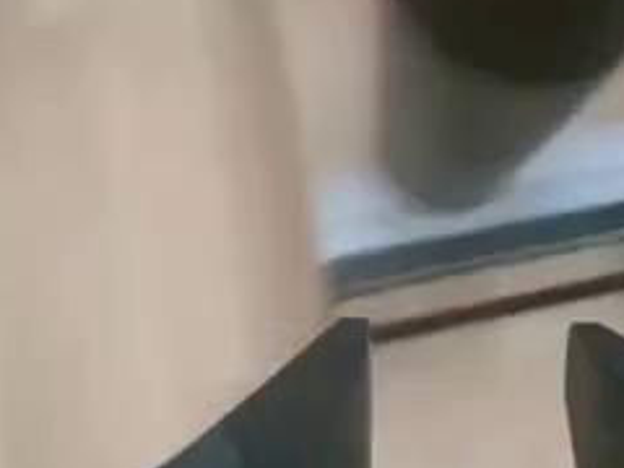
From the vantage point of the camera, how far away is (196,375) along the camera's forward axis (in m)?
0.464

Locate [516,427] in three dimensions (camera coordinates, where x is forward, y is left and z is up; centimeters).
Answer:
(45.6, -11.3, -10.7)

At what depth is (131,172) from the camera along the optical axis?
495mm

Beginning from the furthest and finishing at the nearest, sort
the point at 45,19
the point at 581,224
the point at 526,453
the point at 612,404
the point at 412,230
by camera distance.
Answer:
1. the point at 45,19
2. the point at 526,453
3. the point at 412,230
4. the point at 581,224
5. the point at 612,404

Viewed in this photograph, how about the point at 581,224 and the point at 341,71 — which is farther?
the point at 341,71

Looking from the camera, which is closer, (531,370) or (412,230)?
(412,230)

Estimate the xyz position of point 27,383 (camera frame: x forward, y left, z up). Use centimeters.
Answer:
(46.2, 15.0, -8.0)

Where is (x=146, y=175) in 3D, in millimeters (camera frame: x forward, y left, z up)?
(494, 93, 33)

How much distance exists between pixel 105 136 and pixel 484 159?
29.1 cm

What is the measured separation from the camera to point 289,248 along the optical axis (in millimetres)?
483

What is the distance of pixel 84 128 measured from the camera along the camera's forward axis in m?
0.502

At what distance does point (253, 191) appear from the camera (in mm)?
492

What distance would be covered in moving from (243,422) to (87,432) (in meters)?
0.403

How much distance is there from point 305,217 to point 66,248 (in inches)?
5.26

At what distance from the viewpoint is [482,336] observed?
0.470 meters

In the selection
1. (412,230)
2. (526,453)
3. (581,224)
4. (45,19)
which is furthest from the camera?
(45,19)

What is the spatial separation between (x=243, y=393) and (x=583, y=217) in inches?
8.91

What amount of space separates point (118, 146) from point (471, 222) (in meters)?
0.245

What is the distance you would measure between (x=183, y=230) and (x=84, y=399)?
0.105 metres

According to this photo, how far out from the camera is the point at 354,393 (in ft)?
0.297

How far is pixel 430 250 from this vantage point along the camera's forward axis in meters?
0.304

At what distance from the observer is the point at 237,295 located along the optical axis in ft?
1.561
